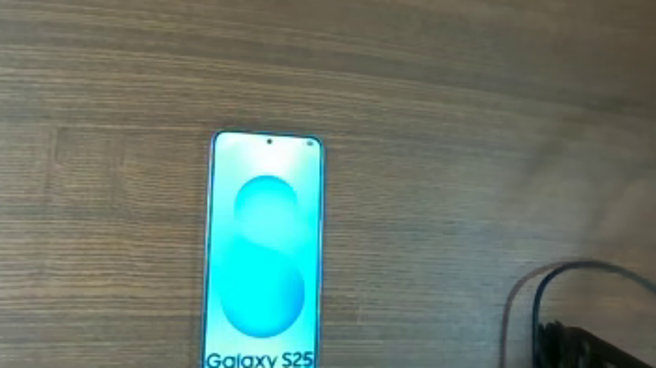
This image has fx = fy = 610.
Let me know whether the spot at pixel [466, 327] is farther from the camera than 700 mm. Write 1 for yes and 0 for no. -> 0
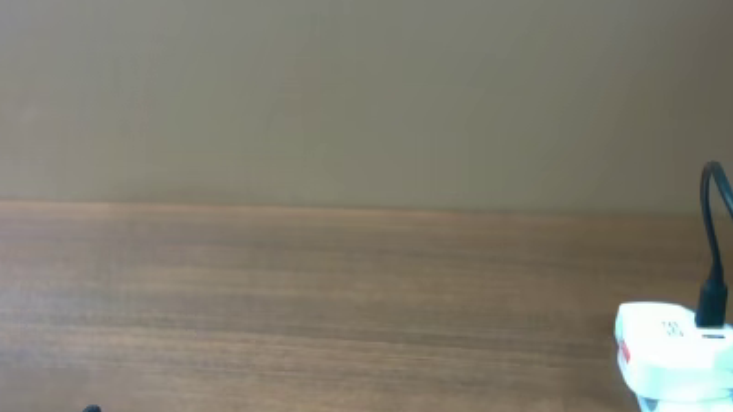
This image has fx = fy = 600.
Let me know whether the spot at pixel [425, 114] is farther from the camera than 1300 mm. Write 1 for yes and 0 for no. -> 0
